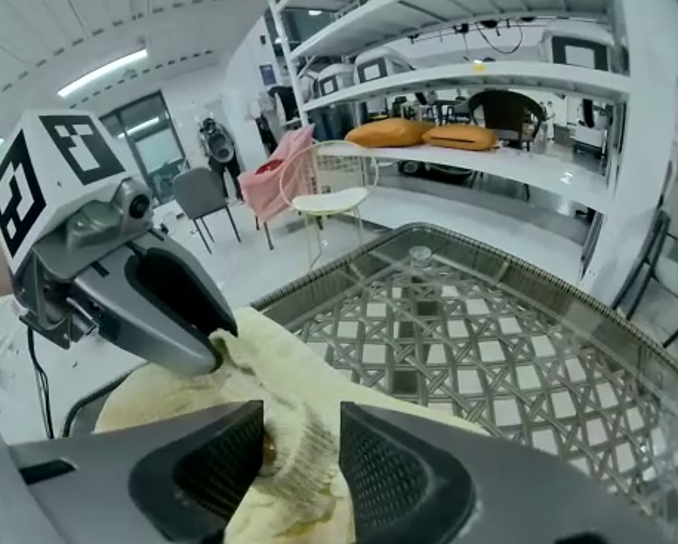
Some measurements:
distance from camera to the point at 388,180 (centimeters): 210
proximity winner the point at 142,310 vs the point at 131,135: point at 142,310
Distance (the point at 142,310, the point at 388,180) (centimeters): 228
